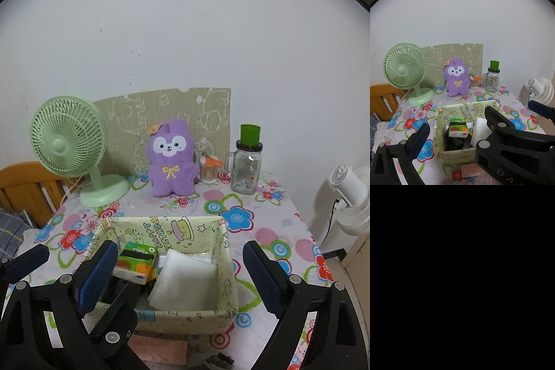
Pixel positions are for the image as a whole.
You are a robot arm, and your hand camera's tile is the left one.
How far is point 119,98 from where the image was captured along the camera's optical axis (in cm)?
48.1

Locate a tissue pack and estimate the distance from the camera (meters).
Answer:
(136, 263), 0.227 meters

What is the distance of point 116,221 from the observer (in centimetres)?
26.5

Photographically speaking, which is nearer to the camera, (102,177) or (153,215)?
(153,215)

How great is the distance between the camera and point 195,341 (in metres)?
0.170

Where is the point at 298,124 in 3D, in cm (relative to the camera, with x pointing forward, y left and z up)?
(49.3, -39.5, 21.5)

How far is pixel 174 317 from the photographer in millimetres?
132

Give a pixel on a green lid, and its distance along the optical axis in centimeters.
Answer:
[250,135], 39.8 centimeters

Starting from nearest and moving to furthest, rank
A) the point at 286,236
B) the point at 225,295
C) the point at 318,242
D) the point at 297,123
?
the point at 225,295
the point at 286,236
the point at 297,123
the point at 318,242

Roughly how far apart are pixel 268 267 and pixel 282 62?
600 mm

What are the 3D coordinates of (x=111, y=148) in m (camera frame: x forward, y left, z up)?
(0.568, 0.255, 0.131)

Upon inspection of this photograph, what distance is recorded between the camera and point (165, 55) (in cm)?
41.1

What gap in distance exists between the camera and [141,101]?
0.488m

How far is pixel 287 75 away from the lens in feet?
1.351

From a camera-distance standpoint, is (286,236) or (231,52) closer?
(286,236)

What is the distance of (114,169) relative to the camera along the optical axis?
0.606m

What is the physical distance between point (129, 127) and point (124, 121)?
0.025m

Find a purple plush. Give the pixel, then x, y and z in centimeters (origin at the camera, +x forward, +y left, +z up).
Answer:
[172, 161], at (45.7, 3.4, 6.2)

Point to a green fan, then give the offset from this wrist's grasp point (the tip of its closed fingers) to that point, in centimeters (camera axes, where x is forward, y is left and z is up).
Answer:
(70, 142), offset (19.4, 24.9, 14.2)

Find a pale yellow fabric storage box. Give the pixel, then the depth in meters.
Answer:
(231, 287), 0.158 meters

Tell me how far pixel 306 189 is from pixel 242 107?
0.442 meters

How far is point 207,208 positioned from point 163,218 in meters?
0.190

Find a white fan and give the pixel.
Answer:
(358, 196)
